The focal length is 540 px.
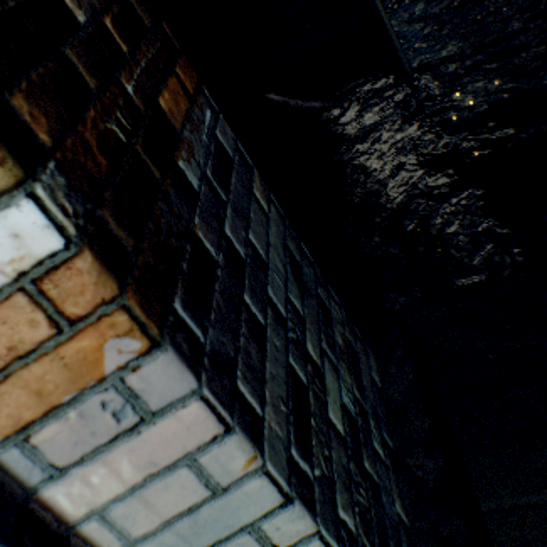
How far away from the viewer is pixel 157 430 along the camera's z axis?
0.80 metres

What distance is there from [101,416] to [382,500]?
0.86 m

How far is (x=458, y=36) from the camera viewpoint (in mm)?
4845

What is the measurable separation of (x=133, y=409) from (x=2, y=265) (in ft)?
0.92

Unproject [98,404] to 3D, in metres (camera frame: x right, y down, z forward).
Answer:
(-0.24, 0.17, 0.76)

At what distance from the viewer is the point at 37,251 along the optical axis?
621 mm

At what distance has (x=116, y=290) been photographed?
674mm

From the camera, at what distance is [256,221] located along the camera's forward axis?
132cm

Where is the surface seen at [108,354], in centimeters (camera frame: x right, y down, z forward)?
(-22, 10, 72)

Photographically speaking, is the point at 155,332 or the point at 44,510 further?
the point at 44,510

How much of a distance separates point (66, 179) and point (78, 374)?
26cm

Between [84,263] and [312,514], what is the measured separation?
2.01 feet

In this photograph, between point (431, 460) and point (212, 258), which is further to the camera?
point (431, 460)

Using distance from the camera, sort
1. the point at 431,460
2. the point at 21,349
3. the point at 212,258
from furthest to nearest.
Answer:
the point at 431,460
the point at 212,258
the point at 21,349

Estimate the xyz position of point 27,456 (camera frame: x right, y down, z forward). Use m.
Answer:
(-0.35, 0.25, 0.77)

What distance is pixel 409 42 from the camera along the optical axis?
5.29 meters

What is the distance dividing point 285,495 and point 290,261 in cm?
64

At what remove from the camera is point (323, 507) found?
1.07 meters

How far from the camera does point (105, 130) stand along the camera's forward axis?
788 mm

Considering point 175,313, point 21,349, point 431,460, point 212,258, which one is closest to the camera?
point 21,349

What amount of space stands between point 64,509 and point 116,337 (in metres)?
0.31

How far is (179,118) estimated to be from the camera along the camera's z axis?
1089 mm

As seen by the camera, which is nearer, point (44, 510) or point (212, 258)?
point (44, 510)
